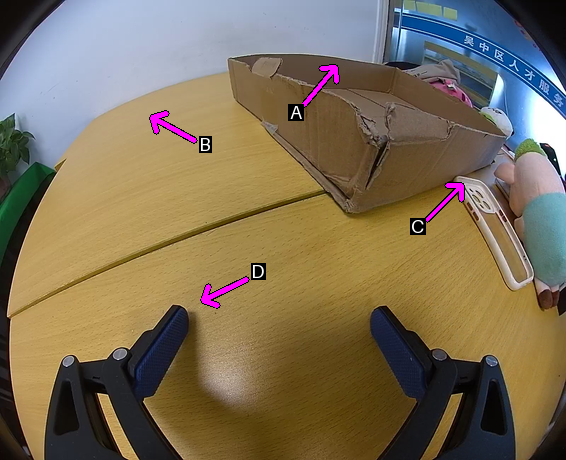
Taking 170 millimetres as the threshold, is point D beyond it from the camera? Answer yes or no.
No.
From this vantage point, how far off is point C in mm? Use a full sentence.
From the viewpoint of this photo, point C is 187 millimetres away.
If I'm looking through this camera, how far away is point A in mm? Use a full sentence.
From the lens, point A is about 339 millimetres away.
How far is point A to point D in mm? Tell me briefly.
Straight-line distance, point A to point D: 490 millimetres.
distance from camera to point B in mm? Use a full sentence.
Point B is at a depth of 332 millimetres.
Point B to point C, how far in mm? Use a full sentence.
In the real scene, point B and point C are separated by 532 millimetres, point to point.
